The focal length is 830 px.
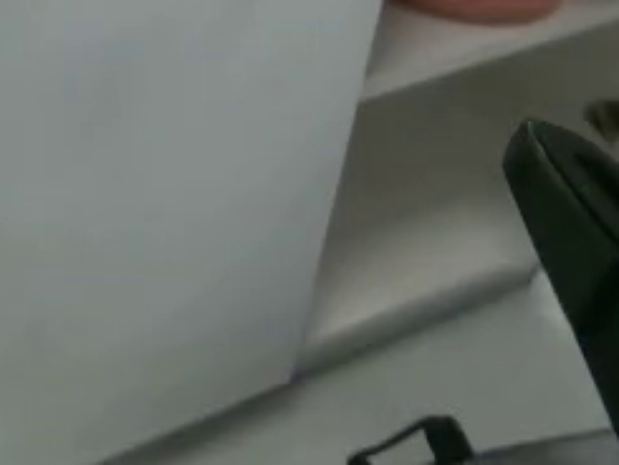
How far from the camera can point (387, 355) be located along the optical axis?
2.870 feet

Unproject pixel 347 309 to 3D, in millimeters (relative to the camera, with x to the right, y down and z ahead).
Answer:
(30, 68, 761)

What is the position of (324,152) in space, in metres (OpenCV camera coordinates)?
(0.008, -0.049, 0.522)

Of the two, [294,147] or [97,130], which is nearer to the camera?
[97,130]

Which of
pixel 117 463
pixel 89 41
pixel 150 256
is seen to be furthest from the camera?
pixel 117 463

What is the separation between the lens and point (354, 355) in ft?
2.836

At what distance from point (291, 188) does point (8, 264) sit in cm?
18.5

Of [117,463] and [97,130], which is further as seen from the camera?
[117,463]

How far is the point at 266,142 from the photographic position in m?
0.481

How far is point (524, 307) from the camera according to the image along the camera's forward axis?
3.116 feet

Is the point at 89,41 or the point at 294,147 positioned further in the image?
the point at 294,147

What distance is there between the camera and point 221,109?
44.0cm

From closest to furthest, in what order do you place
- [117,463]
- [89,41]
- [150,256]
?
[89,41]
[150,256]
[117,463]

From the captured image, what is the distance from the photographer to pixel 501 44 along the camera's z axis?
581mm

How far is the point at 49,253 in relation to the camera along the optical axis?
0.435m

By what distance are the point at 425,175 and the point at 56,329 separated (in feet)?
1.613

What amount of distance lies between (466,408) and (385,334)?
0.102m

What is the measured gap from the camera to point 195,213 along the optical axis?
48.7 centimetres

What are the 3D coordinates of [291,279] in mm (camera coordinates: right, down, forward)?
(-14, 33, 604)

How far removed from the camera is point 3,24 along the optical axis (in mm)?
324

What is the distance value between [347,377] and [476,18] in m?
0.397

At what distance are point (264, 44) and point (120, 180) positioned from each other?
0.102 m

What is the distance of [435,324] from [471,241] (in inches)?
4.49
